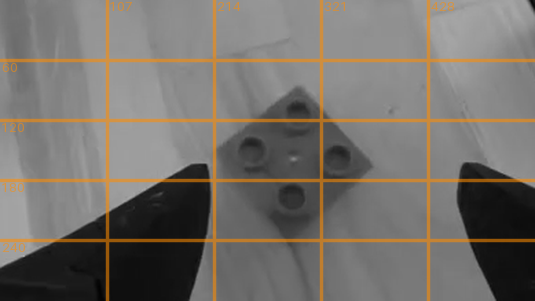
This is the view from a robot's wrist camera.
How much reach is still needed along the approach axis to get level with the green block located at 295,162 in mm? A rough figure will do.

About 16 millimeters.

